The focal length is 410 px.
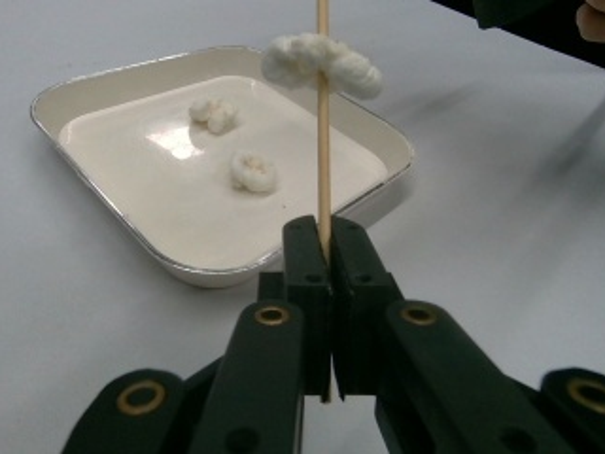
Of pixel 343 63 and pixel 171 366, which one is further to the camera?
pixel 171 366

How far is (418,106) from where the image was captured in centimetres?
29.6

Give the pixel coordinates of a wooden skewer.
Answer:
[324,142]

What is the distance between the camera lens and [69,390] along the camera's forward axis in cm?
11.9

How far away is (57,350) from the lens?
0.416ft

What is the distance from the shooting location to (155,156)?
0.20m

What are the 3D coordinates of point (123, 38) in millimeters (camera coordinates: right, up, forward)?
(-130, 137, 289)

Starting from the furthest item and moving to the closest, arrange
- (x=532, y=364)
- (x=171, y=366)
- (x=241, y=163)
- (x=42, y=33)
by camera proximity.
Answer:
(x=42, y=33) > (x=241, y=163) > (x=532, y=364) > (x=171, y=366)

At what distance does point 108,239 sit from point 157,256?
0.124ft

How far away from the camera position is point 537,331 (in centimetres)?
17.1

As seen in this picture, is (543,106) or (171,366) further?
(543,106)

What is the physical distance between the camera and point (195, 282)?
0.15 metres

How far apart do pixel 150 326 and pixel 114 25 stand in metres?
0.27

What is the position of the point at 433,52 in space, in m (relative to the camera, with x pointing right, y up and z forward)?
(0.118, 0.158, 0.378)

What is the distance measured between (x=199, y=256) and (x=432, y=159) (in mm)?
155

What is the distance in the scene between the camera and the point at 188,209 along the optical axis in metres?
0.18

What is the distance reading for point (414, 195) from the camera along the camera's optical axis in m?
0.22

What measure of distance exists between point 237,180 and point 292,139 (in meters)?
0.06
